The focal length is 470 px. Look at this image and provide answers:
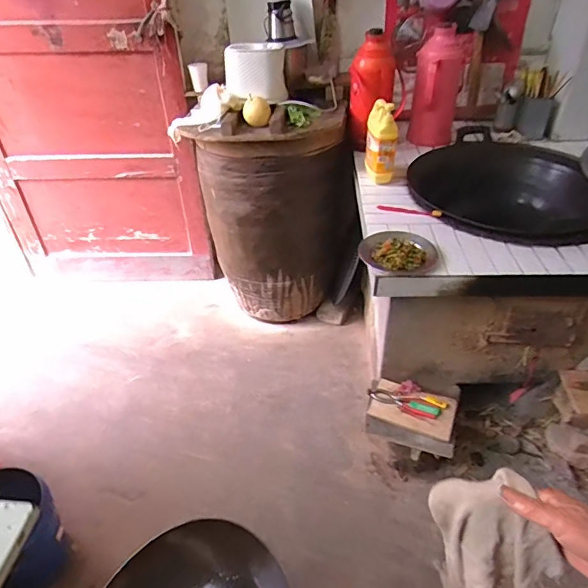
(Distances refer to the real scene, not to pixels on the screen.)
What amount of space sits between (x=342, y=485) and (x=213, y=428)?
0.449 metres

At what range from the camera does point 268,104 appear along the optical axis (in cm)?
139.4

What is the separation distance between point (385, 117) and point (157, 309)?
51.34 inches

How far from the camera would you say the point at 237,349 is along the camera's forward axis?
1.801m

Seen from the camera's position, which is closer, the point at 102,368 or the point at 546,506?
the point at 546,506

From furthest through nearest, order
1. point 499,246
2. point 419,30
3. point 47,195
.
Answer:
point 47,195, point 419,30, point 499,246

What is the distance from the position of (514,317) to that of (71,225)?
5.599ft

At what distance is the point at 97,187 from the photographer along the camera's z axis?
185.4 cm

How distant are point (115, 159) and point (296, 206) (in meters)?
0.747

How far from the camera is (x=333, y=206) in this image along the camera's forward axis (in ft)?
5.591

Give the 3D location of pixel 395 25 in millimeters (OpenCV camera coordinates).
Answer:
(329, -874, 1525)

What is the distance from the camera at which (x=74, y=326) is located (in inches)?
80.12

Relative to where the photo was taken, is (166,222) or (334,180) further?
(166,222)

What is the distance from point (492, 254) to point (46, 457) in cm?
140.6

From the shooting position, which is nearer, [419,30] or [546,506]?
[546,506]

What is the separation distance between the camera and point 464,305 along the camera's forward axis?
3.990 feet

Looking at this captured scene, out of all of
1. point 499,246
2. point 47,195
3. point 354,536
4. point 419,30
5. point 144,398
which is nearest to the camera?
point 499,246

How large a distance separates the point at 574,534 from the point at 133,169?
1775 mm

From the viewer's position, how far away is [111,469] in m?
1.418

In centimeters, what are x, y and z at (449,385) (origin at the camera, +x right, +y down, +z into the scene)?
(48.4, 28.4, 145.7)

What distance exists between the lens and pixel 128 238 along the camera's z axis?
199.6 centimetres

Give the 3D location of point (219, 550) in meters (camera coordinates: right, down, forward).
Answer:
(-0.080, 0.273, 0.500)

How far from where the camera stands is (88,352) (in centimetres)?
181.9
